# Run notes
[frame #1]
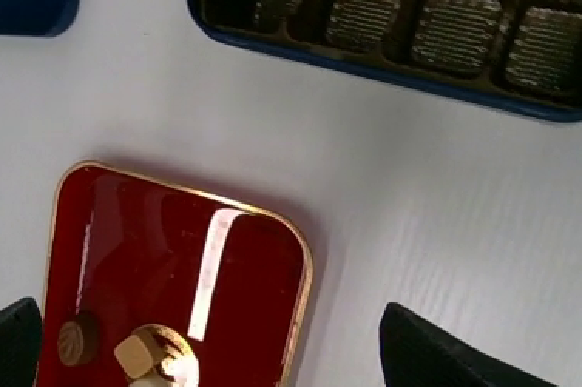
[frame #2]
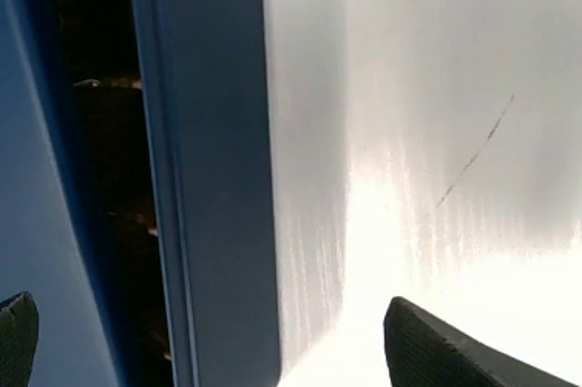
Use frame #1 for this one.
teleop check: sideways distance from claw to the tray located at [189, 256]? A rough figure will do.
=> Left 16 mm
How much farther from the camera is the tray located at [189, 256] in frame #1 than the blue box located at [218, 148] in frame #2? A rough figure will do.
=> 177 mm
